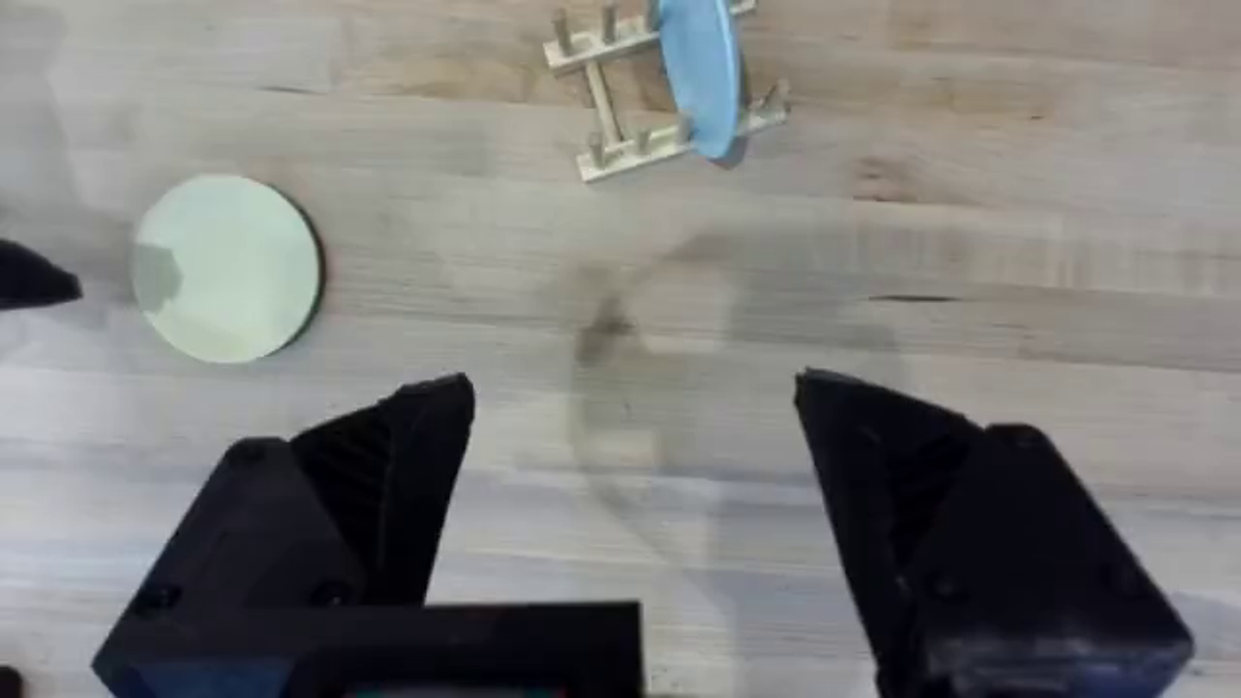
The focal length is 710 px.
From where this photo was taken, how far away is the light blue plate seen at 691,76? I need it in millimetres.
385 mm
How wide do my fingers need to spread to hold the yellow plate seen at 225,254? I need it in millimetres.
117 mm
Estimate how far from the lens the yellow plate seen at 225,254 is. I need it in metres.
0.440 m
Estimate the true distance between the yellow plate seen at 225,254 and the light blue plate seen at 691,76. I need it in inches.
11.9 in
